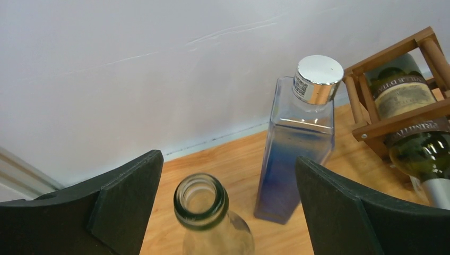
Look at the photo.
If you push the cap seen at (319, 74) sideways from its left side, as seen from the camera, does it move away from the gripper or toward the gripper?
away from the gripper
If the wine bottle seen at (417, 144) is the target, is a leftward correction in the camera view the wrong move?
yes
Compared with the cap seen at (319, 74), does the wine bottle seen at (417, 144) need the focus ring turned more toward minimum focus?
no
Suppose a straight sweep across the picture passes the cap seen at (319, 74) and then the wine bottle seen at (417, 144). Does it end on the left or right side?
right
Someone ordered these by distance from the lens, farthest first: the cap seen at (319, 74), then the wine bottle seen at (417, 144). Is that correct or wrong?
wrong
